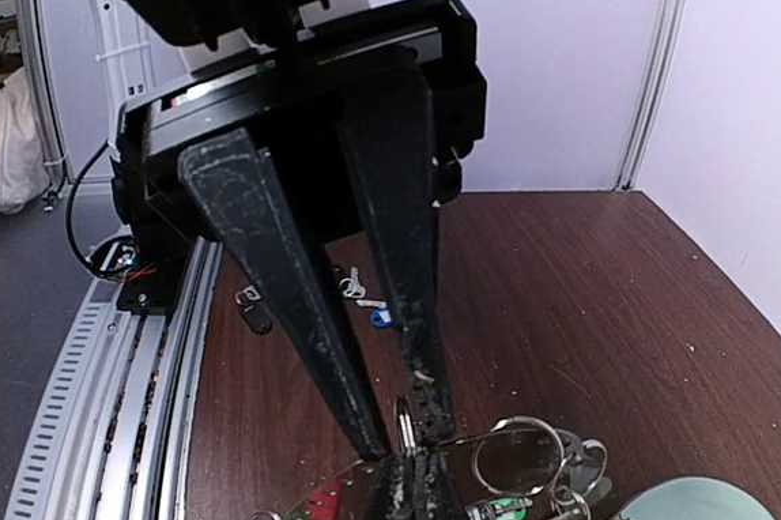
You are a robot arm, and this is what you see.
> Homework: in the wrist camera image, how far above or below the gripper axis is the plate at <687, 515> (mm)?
239 down
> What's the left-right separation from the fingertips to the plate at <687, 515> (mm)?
226 to the right
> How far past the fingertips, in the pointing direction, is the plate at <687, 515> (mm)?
98
